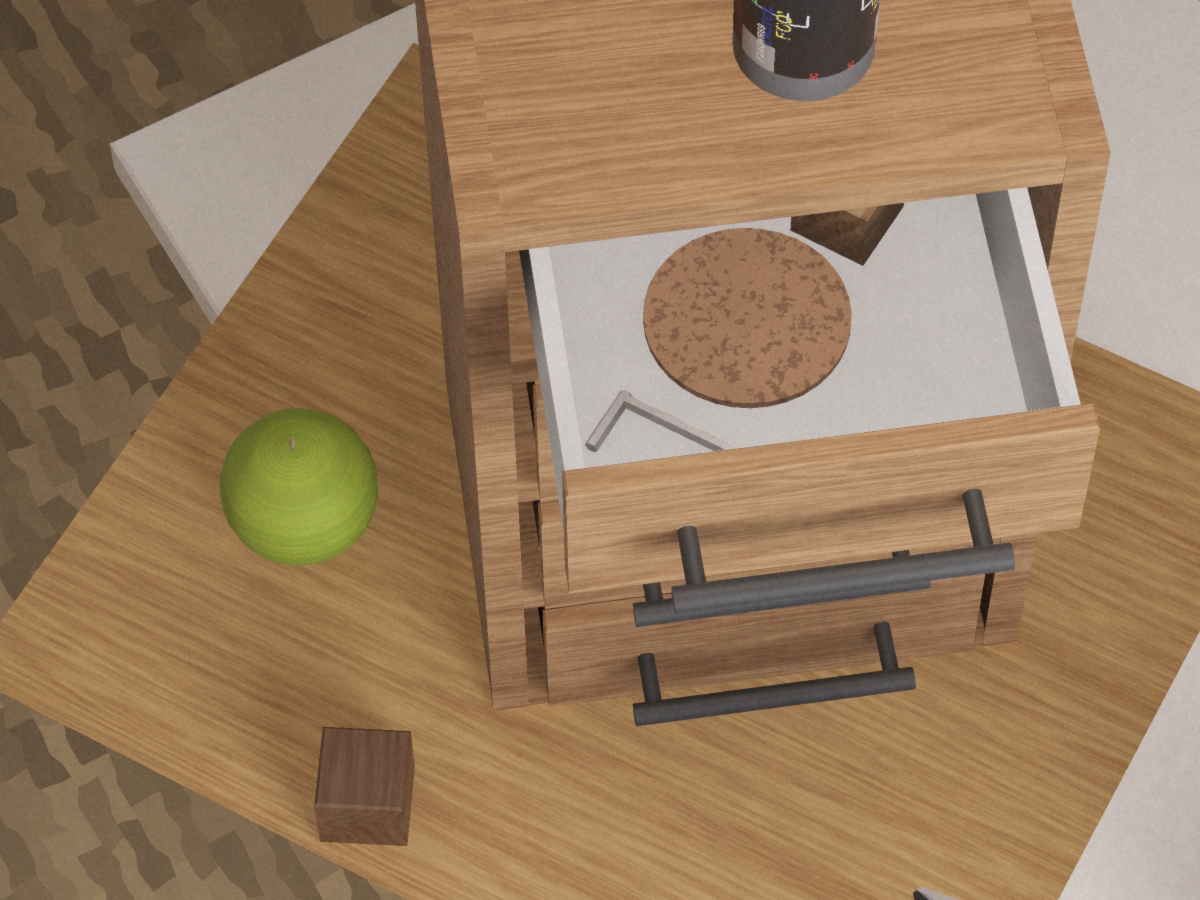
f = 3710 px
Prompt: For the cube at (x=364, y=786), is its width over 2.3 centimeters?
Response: Yes.

